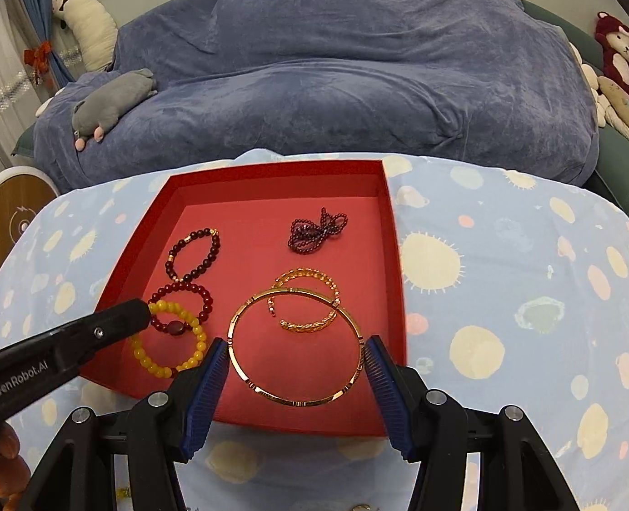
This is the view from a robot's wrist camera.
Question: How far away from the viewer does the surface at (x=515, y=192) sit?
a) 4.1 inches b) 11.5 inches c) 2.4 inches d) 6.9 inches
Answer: b) 11.5 inches

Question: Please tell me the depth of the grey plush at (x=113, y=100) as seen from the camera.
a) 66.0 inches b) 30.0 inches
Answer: b) 30.0 inches

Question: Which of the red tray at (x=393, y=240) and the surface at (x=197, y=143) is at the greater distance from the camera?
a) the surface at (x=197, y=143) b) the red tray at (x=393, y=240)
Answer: a) the surface at (x=197, y=143)

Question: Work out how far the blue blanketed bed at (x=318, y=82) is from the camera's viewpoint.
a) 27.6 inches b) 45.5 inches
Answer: a) 27.6 inches

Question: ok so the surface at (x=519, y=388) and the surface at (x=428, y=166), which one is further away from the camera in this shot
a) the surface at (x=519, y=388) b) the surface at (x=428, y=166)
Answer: b) the surface at (x=428, y=166)

